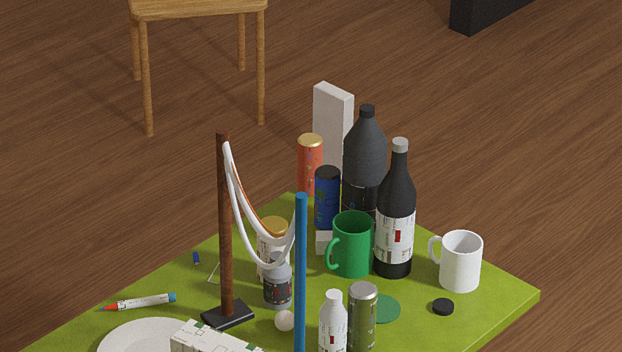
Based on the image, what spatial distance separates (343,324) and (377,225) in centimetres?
26.1

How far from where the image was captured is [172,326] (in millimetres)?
2416

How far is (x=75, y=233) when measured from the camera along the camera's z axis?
3.898m

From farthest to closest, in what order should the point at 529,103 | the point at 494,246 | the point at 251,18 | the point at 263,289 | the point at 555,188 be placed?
the point at 251,18, the point at 529,103, the point at 555,188, the point at 494,246, the point at 263,289

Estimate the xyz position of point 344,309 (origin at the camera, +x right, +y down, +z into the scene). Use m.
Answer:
(0.060, 0.239, 2.322)

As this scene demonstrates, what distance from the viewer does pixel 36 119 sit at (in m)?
4.424

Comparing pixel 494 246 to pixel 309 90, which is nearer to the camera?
pixel 494 246

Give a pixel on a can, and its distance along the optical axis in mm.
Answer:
(361, 316), 2326 mm

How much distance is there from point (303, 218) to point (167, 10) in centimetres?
217.5

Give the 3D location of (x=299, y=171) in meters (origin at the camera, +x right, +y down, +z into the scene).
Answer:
(-0.024, -0.009, 2.760)

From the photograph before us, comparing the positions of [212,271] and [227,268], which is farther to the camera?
[212,271]

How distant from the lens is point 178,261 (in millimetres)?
2596

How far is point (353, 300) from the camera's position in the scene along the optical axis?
7.590ft

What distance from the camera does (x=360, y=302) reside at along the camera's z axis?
7.573 feet

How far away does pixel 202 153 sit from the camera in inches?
168.02

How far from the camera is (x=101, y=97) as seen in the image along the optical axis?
14.929 feet

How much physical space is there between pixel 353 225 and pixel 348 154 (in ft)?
0.496

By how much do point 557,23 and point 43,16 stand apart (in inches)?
78.74
